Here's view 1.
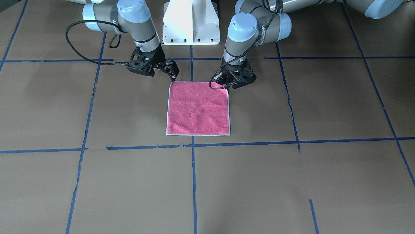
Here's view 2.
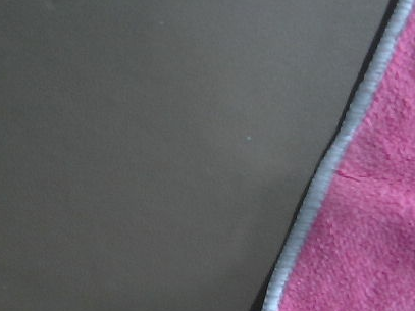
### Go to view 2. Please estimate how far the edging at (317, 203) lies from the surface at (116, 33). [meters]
0.098

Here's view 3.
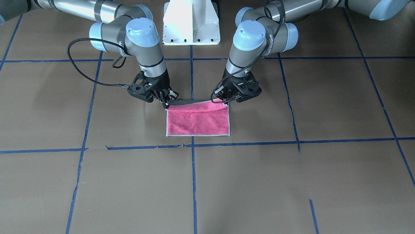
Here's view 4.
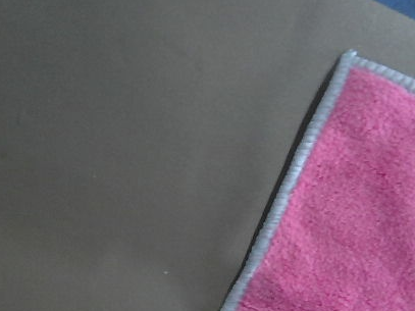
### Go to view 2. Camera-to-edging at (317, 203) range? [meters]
0.177

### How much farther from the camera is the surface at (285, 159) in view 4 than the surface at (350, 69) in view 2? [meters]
0.043

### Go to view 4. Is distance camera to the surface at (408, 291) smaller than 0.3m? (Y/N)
Y

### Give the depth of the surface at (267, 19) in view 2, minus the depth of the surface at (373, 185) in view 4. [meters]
-0.042

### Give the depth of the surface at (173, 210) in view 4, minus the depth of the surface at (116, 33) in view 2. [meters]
0.036

